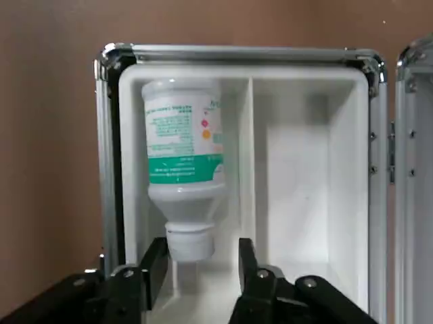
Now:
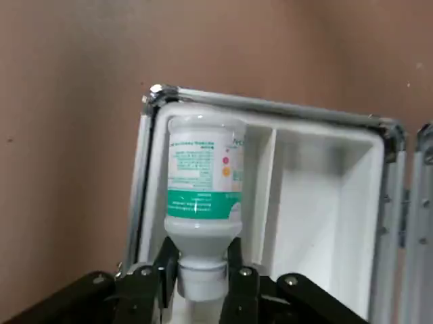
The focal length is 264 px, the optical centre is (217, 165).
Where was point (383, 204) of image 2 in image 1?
[370, 144]
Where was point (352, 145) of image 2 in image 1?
[332, 86]
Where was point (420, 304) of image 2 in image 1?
[414, 235]
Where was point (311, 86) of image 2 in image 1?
[285, 37]
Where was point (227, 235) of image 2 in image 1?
[214, 196]
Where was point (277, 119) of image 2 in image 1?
[251, 67]
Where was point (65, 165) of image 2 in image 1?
[39, 156]
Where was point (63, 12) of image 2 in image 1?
out of view
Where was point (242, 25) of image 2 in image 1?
out of view
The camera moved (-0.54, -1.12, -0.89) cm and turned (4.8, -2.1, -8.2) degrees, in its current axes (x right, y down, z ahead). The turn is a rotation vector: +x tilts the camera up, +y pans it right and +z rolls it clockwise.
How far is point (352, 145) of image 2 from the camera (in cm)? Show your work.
Match in image 1: (332, 86)
Lens distortion: small
Corrected for the turn = (332, 86) rotated by (-4.8, 2.1, 8.2) degrees = (350, 126)
Disparity in y = 126 − 145 = -19 px
Pixels from centre = 126 − 165 = -39 px
Depth = (focal length × move down − pixels from centre × move ahead) ÷ disparity = (264 × (-1.12) − (-39) × (-0.89)) ÷ (-19) = (-295.68 − 34.71) ÷ (-19) = -330.39 ÷ (-19) = 17.4 cm
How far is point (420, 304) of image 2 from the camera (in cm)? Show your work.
Match in image 1: (414, 235)
Lens distortion: small
Corrected for the turn = (414, 235) rotated by (-4.8, 2.1, 8.2) degrees = (422, 292)
Disparity in y = 292 − 304 = -12 px
Pixels from centre = 292 − 165 = 127 px
Depth = (focal length × move down − pixels from centre × move ahead) ÷ disparity = (264 × (-1.12) − 127 × (-0.89)) ÷ (-12) = (-295.68 − (-113.03)) ÷ (-12) = -182.65 ÷ (-12) = 15.2 cm
